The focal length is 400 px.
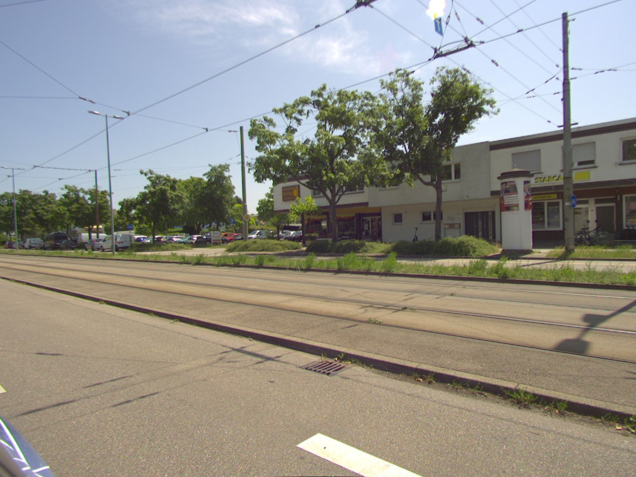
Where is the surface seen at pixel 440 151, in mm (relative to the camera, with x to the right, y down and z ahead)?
(7048, -4859, 22650)

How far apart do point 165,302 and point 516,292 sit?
7.91 m

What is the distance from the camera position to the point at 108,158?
2891cm

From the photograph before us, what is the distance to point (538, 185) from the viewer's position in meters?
25.0

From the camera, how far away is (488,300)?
7872 mm

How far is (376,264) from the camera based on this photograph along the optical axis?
13.6 metres

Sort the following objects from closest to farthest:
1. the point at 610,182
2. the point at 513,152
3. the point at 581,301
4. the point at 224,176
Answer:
the point at 581,301
the point at 610,182
the point at 513,152
the point at 224,176

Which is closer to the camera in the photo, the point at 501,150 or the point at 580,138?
the point at 580,138

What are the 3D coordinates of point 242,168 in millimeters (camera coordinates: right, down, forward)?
(-6452, -5860, 34162)

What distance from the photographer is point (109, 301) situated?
9737mm

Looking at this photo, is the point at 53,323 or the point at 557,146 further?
the point at 557,146

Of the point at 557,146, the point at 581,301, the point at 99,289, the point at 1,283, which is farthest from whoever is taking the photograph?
the point at 557,146

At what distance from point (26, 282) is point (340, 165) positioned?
16232mm

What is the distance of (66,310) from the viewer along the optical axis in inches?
361

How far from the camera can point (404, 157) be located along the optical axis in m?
21.5

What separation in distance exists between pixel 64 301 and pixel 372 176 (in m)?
21.8

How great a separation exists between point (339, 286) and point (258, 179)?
17.1 meters

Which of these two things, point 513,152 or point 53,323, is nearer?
point 53,323

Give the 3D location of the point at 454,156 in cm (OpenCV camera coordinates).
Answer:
(980, -573, 2836)

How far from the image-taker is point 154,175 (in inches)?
1872

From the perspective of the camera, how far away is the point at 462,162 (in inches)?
1105

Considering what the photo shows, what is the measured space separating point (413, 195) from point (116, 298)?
80.6 ft

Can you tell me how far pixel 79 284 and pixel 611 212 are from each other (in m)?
29.1
